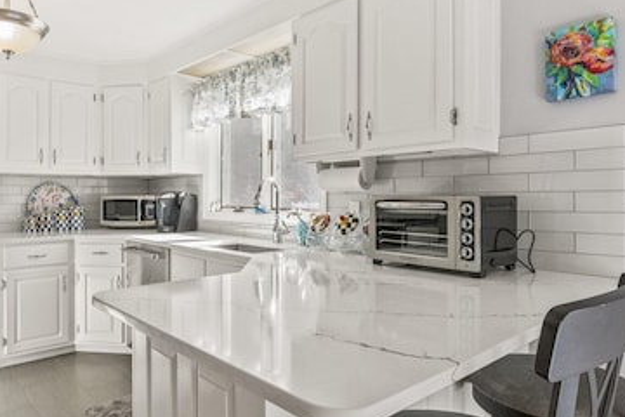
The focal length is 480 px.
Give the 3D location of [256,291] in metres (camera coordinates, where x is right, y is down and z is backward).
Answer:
(-0.18, 0.25, -1.44)

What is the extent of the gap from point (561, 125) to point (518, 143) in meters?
0.16

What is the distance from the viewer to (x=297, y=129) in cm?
249

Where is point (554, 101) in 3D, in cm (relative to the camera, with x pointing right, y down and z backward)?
(91, -41, -199)

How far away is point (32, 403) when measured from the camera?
2565mm

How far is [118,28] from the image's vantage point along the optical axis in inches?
121

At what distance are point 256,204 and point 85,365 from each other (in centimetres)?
163

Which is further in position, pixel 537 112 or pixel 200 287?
pixel 537 112

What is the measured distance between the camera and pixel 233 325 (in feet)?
3.51

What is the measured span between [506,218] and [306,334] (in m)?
1.20

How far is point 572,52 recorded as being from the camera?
1.91 meters

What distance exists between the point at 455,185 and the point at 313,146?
0.68m

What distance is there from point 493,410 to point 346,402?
0.79 metres

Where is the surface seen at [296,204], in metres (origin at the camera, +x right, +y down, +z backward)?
(-0.13, -0.03, -3.17)

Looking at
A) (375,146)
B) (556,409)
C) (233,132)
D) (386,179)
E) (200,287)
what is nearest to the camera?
(556,409)

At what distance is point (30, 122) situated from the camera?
3409mm

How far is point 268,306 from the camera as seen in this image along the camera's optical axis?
1259 mm

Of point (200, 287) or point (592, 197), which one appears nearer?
point (200, 287)

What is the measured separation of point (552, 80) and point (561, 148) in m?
0.26

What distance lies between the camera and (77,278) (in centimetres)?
337

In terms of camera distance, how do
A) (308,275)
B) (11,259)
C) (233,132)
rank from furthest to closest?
1. (233,132)
2. (11,259)
3. (308,275)

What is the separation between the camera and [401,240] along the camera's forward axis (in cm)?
207

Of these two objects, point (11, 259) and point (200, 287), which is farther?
point (11, 259)
